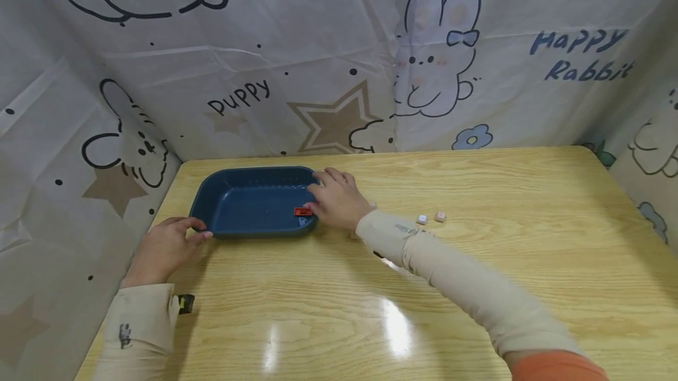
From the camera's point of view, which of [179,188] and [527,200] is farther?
[179,188]

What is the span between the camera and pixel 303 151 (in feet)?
2.116

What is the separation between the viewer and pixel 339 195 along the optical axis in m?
0.408

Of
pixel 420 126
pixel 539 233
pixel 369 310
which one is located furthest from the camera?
pixel 420 126

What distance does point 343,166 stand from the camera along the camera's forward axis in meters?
0.641

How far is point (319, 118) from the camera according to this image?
0.564 m

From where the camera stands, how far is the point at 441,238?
1.675ft

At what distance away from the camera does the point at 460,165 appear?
62.0cm

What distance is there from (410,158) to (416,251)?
36.3cm

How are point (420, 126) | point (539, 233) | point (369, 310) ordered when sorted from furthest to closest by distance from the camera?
point (420, 126) > point (539, 233) > point (369, 310)

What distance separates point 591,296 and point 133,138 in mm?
908

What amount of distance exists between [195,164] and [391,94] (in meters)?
0.500

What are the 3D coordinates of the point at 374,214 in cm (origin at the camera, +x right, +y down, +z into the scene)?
(4.2, 3.8, 38.0)

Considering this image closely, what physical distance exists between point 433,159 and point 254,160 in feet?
1.416

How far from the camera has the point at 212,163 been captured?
0.634 meters

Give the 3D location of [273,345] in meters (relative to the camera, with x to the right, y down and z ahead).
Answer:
(-0.113, 0.270, 0.414)

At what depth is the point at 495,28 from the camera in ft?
1.440

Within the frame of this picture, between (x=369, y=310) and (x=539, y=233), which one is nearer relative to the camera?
(x=369, y=310)

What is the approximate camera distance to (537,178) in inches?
23.10

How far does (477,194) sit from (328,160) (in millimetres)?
351

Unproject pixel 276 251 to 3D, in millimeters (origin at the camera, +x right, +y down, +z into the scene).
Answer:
(-133, 130, 509)

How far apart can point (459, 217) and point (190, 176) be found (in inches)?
24.47

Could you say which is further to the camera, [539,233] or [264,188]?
[264,188]
